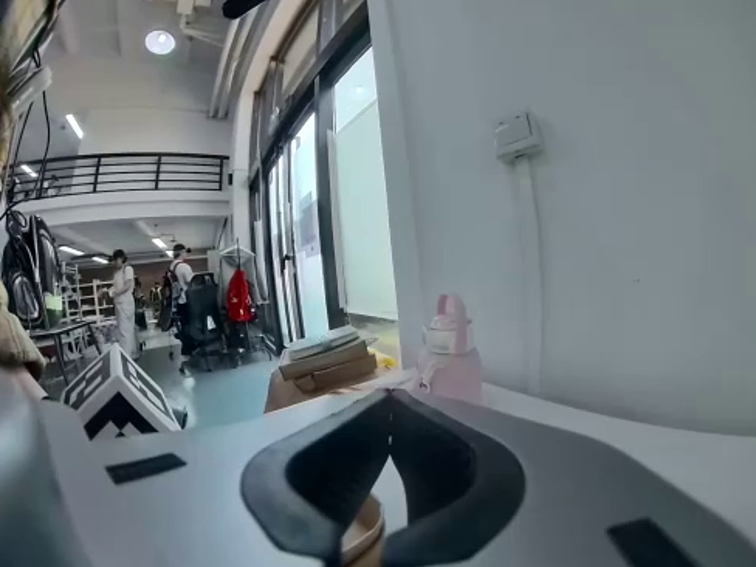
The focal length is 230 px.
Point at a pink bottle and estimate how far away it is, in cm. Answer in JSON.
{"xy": [450, 366], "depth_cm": 32.8}
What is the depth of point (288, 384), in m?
0.598
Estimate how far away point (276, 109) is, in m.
1.993
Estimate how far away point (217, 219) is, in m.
3.750
